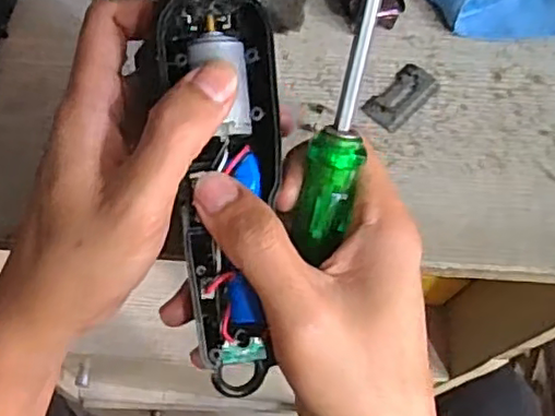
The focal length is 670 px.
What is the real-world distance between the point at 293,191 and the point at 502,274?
120mm

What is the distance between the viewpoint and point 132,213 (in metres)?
0.24

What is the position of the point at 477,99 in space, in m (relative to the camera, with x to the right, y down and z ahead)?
(0.103, -0.056, 0.361)

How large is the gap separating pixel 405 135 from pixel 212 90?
13.6cm

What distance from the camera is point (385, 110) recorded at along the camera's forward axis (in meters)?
0.35

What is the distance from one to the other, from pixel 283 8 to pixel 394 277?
0.17 m

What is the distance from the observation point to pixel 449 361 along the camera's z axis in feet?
1.93

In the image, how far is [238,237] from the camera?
9.59 inches

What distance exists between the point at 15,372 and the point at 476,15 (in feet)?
0.98

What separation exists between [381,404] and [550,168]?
0.550 ft

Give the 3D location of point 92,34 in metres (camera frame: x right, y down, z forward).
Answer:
(-0.076, -0.071, 0.267)

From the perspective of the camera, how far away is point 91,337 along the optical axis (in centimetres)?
55.7

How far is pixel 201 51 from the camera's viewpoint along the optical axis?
259 mm

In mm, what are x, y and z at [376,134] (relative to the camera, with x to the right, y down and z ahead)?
(50, -37, 350)

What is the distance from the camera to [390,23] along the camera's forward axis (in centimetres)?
37.2

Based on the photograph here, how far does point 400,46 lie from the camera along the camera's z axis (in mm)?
371

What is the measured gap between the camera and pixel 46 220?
0.816 ft

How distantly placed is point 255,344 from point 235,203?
0.06 metres
